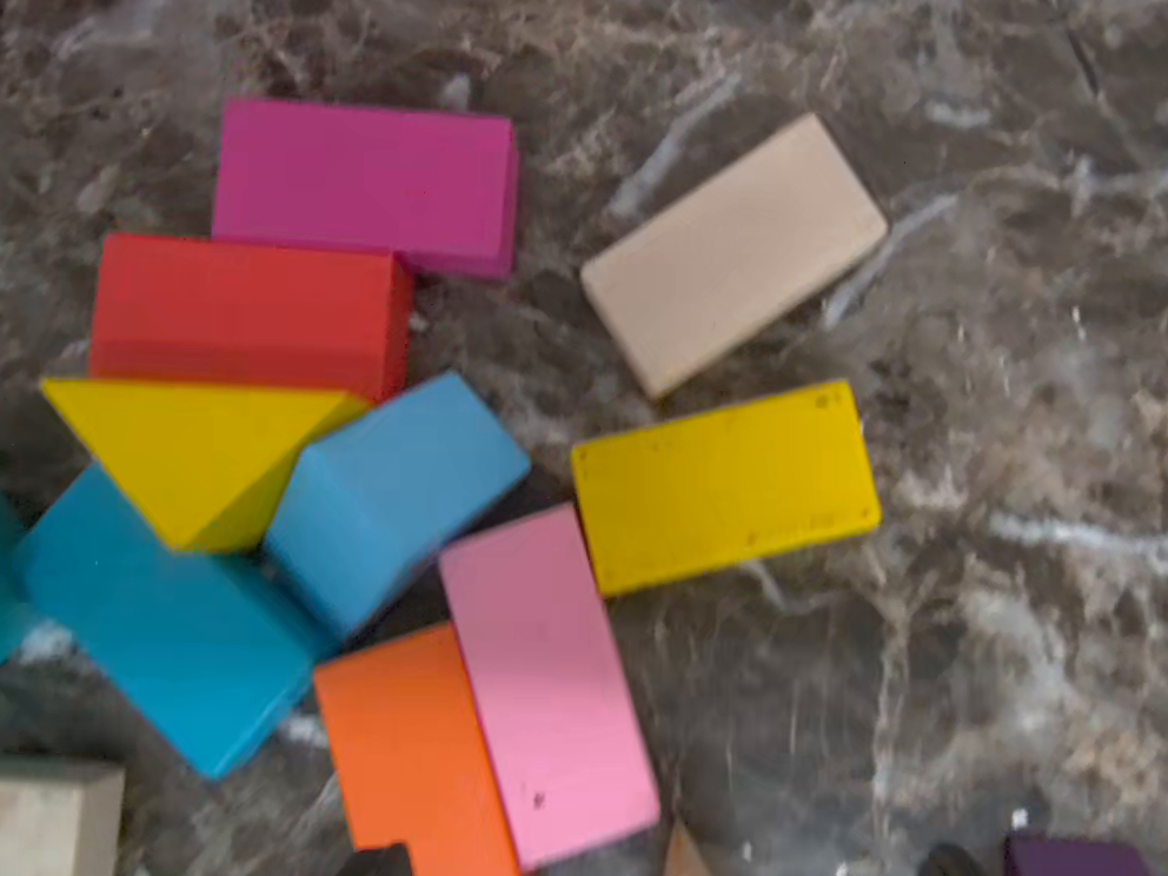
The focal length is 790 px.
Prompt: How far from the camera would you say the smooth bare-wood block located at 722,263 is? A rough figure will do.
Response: 0.16 m

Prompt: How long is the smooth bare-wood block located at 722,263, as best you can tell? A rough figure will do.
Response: 0.06 m

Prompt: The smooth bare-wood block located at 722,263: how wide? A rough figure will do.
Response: 0.03 m

